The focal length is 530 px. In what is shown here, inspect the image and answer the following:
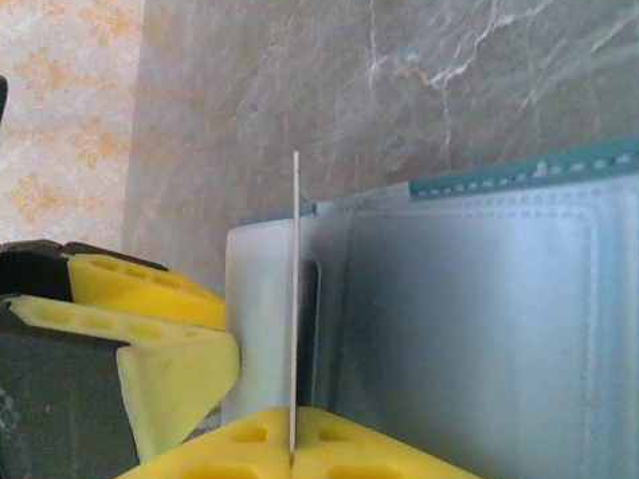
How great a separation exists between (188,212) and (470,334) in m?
0.228

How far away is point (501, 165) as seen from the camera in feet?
0.276

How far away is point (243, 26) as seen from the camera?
21.5cm

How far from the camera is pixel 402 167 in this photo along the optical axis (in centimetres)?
10.9

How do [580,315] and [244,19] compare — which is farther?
[244,19]

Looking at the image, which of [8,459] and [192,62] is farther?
[192,62]

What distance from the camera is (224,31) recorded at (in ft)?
0.790

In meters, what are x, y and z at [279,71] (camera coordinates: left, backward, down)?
(0.013, -0.174, -0.056)

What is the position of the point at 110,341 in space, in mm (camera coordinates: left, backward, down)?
(52, -129, 25)

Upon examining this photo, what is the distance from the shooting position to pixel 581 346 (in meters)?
0.061

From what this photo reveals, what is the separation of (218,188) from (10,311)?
11.7 cm

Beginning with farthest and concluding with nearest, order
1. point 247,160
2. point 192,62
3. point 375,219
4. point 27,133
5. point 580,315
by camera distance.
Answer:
point 27,133, point 192,62, point 247,160, point 375,219, point 580,315

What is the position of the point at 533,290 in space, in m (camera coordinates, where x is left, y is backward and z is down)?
(-0.027, -0.067, 0.006)

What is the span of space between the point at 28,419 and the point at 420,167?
0.109 metres

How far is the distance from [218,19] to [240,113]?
0.074 metres

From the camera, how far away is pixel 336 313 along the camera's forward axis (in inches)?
4.39

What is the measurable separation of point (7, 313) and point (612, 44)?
0.452 feet

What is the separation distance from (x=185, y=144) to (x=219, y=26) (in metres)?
0.074

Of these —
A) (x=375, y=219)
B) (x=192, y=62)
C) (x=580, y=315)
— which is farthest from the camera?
(x=192, y=62)

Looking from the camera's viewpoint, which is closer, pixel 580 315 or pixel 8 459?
pixel 580 315

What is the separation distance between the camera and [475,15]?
0.304ft

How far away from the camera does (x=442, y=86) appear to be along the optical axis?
9.9cm

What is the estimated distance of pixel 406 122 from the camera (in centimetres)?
10.9
